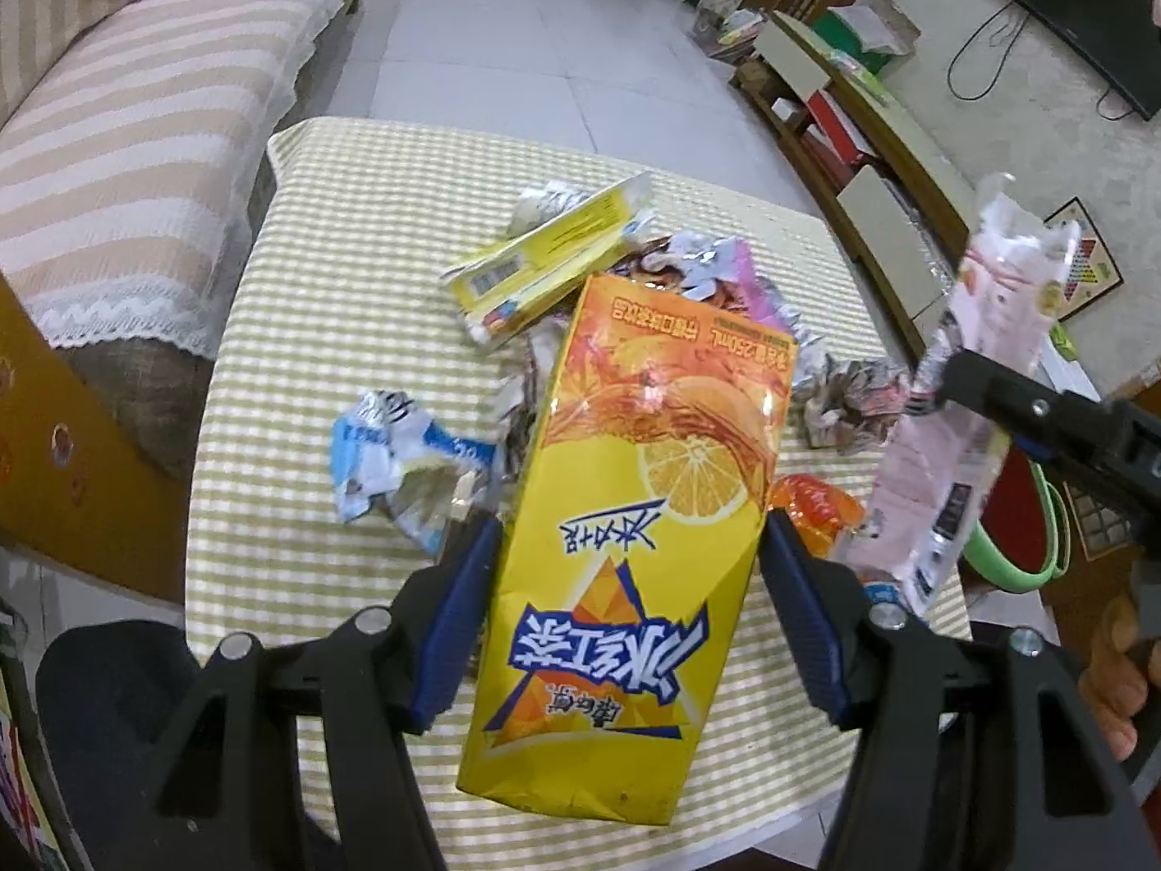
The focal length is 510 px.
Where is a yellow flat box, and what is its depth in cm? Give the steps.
Location: (546, 254)
Opposite edges: (460, 313), (644, 217)
Span in the image = √((644 − 460)² + (313 − 217)²) = 208 px
Actual span ≈ 11.7 cm
Distance from the camera = focal length × actual span / span in the image = 510 × 11.7 / 208 = 28.7 cm
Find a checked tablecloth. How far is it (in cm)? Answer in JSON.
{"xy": [308, 336], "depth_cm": 24.0}
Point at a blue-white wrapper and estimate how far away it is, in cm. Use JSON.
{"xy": [398, 459], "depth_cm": 19.2}
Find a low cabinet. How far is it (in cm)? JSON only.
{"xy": [874, 122], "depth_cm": 125.2}
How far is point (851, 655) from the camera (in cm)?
6.9
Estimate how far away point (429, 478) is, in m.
0.201
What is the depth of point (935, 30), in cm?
126.6
